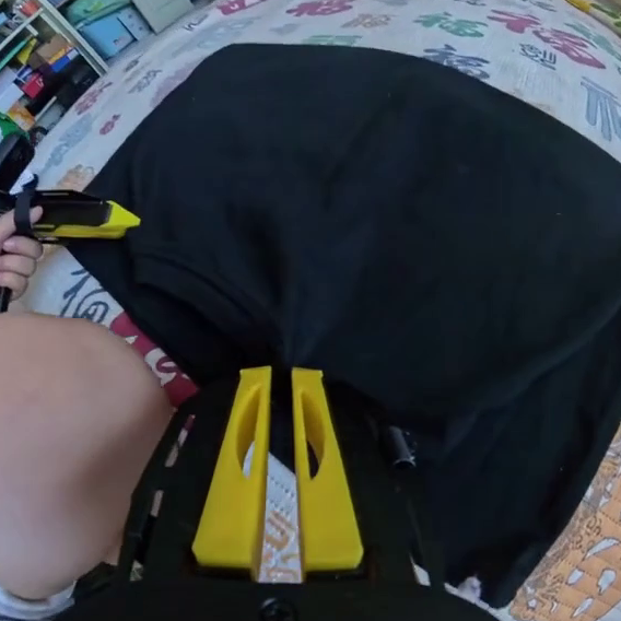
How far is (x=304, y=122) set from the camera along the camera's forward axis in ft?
0.793

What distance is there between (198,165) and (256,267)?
5.07 inches

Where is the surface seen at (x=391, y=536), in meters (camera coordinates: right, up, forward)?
(0.019, -0.048, 0.054)

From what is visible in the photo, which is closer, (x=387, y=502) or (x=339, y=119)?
(x=387, y=502)

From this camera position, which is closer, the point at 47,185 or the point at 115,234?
the point at 115,234

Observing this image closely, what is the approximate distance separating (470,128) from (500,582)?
0.315 m

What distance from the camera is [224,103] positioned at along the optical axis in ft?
0.895

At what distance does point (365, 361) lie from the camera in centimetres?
17.6

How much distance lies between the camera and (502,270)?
17.5cm

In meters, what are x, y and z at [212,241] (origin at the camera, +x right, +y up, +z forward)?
(-0.072, 0.054, 0.224)

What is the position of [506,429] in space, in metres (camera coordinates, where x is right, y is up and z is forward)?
(0.115, -0.061, 0.148)

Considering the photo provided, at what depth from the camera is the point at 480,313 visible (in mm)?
170

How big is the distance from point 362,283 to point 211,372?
113 millimetres

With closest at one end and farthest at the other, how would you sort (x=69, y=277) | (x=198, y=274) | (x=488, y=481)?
(x=488, y=481) → (x=198, y=274) → (x=69, y=277)

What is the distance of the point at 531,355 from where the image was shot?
153 mm

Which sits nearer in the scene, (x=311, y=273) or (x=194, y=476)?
(x=194, y=476)

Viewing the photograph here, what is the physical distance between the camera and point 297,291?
0.190 metres

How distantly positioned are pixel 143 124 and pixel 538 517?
0.524 meters

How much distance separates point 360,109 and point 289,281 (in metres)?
0.168

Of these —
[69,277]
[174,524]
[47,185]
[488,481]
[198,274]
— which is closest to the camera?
[174,524]

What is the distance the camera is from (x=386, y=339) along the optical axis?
177 millimetres

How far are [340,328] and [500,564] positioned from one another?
0.174 m

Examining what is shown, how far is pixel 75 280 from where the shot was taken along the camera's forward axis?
10.45 inches
